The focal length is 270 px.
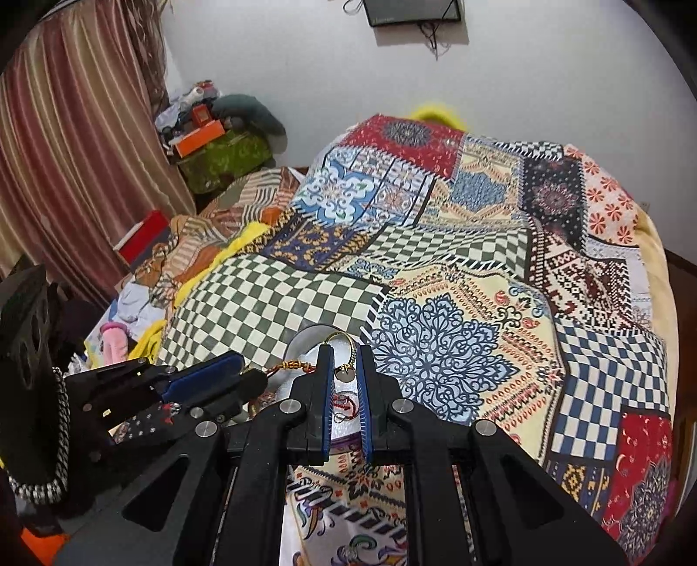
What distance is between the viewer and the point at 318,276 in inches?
11.26

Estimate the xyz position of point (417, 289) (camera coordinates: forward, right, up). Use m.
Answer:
(0.240, 0.071, -0.002)

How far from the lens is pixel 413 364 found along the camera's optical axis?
203 millimetres

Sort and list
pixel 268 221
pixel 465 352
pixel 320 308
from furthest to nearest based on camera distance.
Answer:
pixel 268 221
pixel 320 308
pixel 465 352

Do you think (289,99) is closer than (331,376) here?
No

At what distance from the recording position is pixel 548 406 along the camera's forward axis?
13.3 cm

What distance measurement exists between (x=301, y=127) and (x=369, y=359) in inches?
63.44

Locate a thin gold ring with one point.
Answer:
[344, 338]

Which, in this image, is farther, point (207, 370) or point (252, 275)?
point (252, 275)

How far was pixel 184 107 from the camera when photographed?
1113 mm

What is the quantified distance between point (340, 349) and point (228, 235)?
803 millimetres

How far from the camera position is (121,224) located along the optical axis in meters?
1.244

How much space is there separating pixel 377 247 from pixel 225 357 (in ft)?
0.798

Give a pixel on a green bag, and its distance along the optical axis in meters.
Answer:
(218, 153), 1.236 meters

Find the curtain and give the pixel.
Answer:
[65,153]

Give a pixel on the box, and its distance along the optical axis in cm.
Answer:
(305,344), 21.4 cm

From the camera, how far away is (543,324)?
0.580 ft

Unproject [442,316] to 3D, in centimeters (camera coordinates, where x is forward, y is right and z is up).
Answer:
(22.2, 9.0, -2.5)

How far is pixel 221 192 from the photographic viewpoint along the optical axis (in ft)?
4.637

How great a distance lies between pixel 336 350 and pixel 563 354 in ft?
0.621

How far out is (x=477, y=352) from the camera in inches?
7.67
